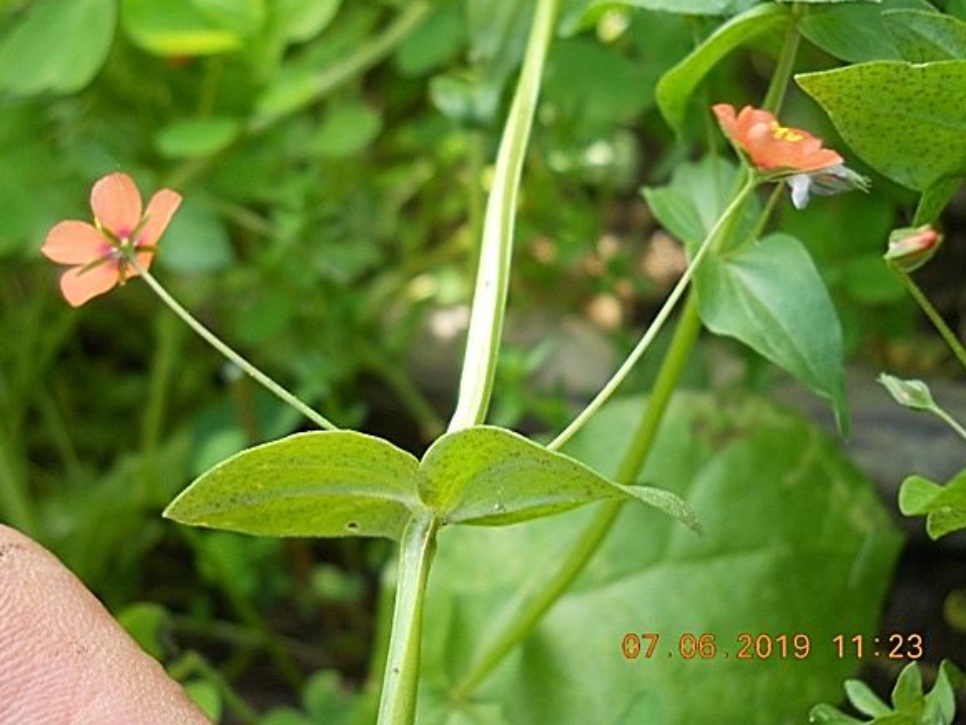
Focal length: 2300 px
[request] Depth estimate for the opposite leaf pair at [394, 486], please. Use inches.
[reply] 6.4 in
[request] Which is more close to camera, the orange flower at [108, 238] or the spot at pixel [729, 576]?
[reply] the orange flower at [108, 238]
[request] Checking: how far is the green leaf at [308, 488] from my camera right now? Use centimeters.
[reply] 16.3 cm
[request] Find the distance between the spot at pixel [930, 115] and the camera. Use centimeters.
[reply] 16.9 cm
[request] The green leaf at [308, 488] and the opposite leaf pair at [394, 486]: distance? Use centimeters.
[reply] 0.6 cm
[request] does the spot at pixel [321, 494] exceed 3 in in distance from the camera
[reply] yes
